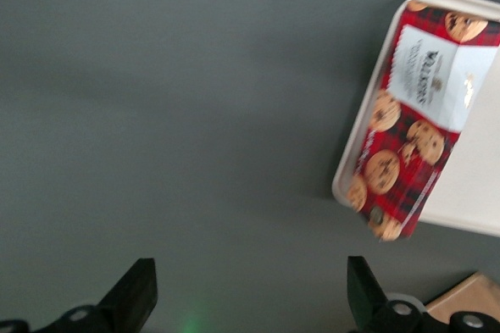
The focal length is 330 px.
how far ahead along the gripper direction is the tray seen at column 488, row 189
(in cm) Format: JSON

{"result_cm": 25.8}

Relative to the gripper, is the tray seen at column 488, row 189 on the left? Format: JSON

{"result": false}

